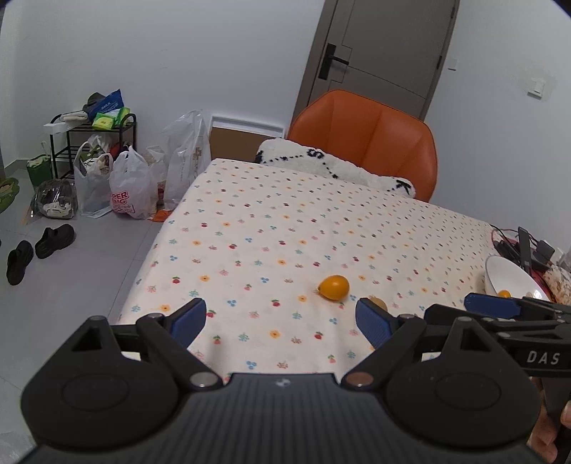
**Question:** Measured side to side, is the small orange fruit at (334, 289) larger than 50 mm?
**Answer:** no

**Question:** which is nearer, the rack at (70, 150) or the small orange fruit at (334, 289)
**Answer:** the small orange fruit

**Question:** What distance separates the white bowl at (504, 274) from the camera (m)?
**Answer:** 0.322 m

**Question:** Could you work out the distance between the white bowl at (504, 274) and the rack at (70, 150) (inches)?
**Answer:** 91.1 in

